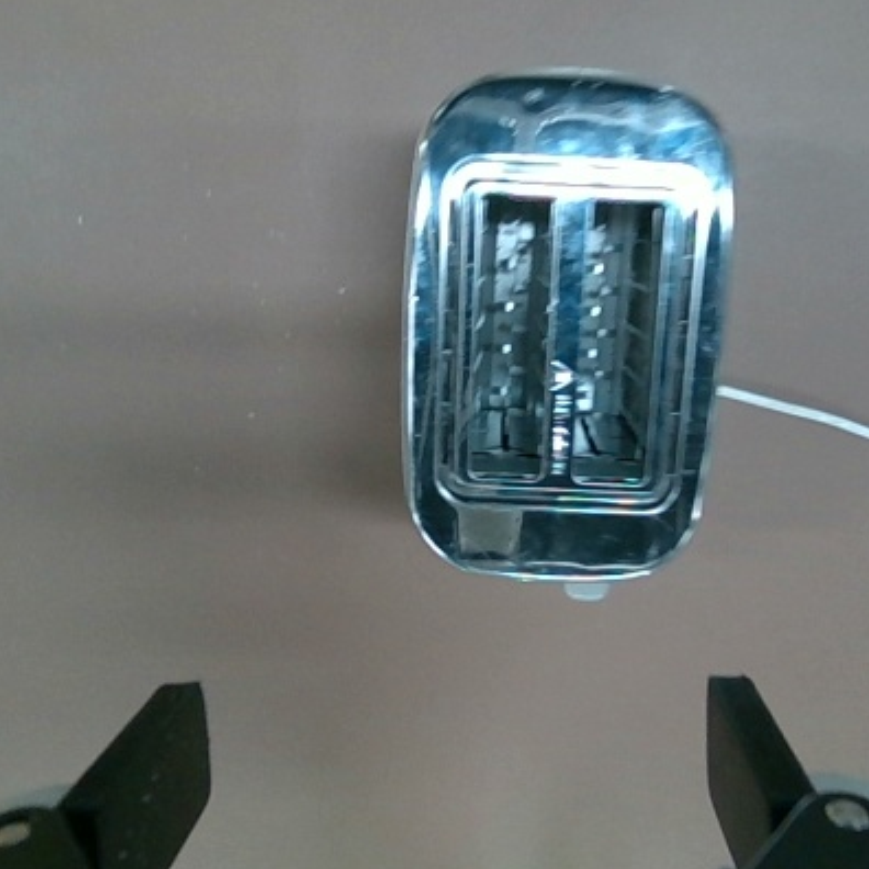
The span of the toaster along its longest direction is two hundred forty-two millimetres.
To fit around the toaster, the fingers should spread one hundred fifty millimetres.
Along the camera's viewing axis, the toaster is four hundred twenty-five millimetres out.
